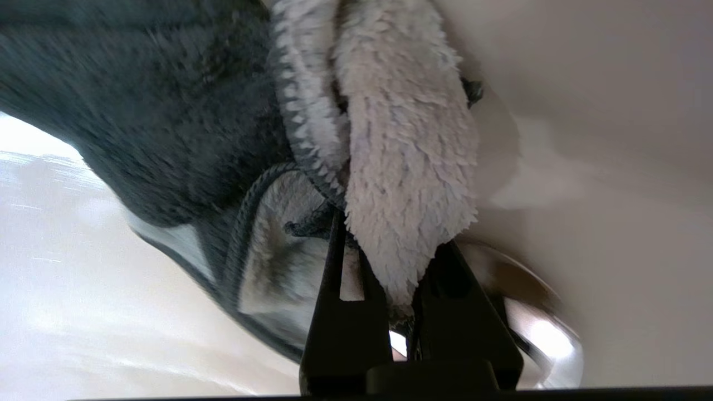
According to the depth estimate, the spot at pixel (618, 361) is 4 inches from the camera.
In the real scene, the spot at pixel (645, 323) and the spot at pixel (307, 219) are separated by 4 inches, point to point.
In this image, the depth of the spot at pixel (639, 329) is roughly 4 inches.
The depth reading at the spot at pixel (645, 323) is 4 inches.
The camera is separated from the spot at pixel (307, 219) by 5 inches.
